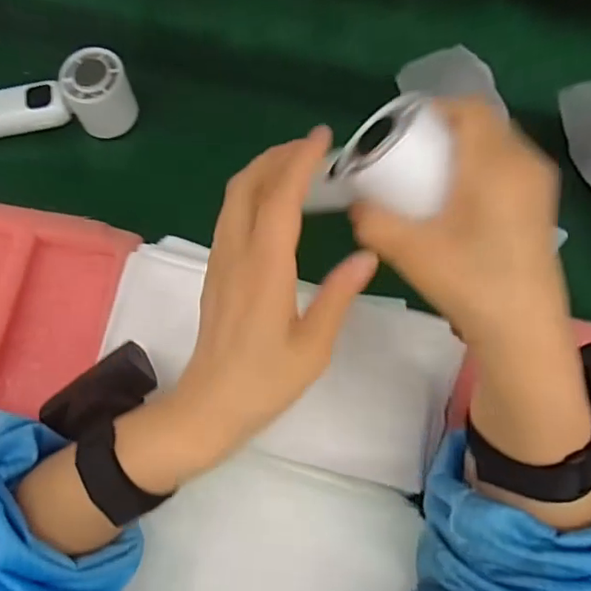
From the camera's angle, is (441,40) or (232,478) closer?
(232,478)

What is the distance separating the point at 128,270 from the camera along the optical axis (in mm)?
387

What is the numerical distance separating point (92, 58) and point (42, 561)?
14.93 inches

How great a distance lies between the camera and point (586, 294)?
57.9cm

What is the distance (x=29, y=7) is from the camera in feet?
1.804

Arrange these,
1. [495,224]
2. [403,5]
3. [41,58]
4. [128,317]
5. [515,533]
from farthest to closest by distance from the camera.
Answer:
[403,5]
[41,58]
[128,317]
[515,533]
[495,224]

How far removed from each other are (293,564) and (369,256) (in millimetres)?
225

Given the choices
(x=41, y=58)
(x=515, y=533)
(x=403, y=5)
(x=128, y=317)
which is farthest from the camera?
(x=403, y=5)

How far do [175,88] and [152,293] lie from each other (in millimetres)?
340

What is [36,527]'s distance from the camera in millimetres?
270

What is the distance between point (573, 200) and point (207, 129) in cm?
38.1

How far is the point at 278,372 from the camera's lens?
0.870 feet

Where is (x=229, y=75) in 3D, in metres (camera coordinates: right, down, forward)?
(-0.081, -0.259, 0.641)

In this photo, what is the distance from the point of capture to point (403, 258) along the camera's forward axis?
28.3cm

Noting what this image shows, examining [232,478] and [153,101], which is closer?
[232,478]

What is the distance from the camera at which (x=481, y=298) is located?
0.869 feet

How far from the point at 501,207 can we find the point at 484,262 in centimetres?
2.5

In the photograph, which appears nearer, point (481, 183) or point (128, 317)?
point (481, 183)

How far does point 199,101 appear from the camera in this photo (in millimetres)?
632

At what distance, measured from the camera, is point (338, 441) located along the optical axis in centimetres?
40.6

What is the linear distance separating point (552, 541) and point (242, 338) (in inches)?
7.27

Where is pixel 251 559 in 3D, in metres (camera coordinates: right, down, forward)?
(-0.033, 0.181, 0.374)

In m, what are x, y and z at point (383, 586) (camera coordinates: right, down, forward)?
(0.055, 0.195, 0.379)
